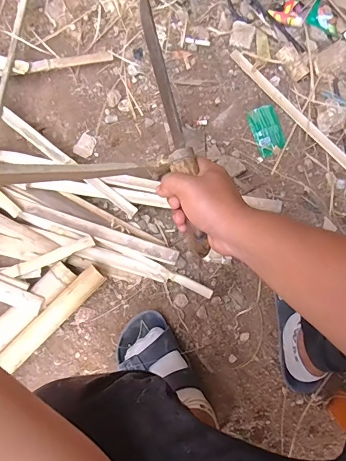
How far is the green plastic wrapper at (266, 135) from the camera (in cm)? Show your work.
Opposite edges: (254, 108), (272, 155)
Physical size ≈ 9.8 cm
Apparent size = sqrt((272 - 254)^2 + (155 - 108)^2) = 50 px
Focal length ≈ 390 px
Depth = focal length * physical size / apparent size = 390 * 9.8 / 50 = 76.4 cm
